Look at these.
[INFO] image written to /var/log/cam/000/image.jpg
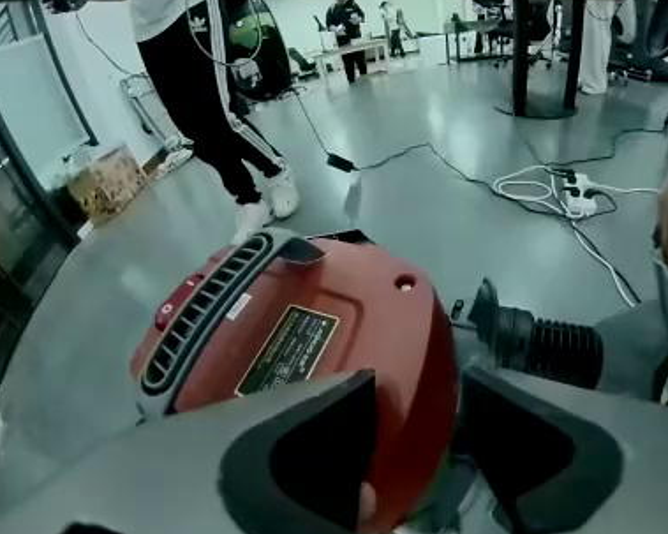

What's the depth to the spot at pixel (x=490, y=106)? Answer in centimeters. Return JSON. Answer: {"value_cm": 140.5}
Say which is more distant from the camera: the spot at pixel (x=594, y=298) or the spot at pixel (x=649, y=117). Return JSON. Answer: {"value": "spot at pixel (x=649, y=117)"}
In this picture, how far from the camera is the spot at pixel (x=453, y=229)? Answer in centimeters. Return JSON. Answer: {"value_cm": 79.0}
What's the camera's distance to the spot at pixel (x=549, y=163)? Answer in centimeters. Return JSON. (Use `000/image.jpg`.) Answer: {"value_cm": 84.0}
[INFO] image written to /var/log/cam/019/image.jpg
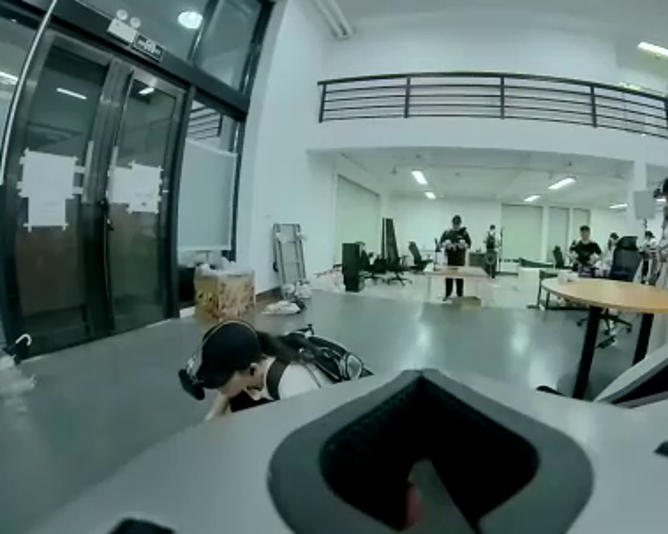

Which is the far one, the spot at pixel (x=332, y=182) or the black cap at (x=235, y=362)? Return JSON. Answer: {"value": "spot at pixel (x=332, y=182)"}
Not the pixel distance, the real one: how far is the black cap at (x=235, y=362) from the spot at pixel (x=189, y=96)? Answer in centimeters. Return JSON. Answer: {"value_cm": 305.7}
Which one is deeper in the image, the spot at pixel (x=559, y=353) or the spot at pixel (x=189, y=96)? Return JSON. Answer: {"value": "spot at pixel (x=189, y=96)"}
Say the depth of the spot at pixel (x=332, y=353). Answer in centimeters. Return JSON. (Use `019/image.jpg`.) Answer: {"value_cm": 114.5}
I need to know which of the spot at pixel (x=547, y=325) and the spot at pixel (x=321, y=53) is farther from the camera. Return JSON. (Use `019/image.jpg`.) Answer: {"value": "spot at pixel (x=321, y=53)"}
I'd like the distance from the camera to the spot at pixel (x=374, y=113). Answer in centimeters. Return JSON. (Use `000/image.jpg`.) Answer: {"value_cm": 187.2}
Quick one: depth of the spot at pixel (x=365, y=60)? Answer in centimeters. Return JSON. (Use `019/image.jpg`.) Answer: {"value_cm": 389.8}
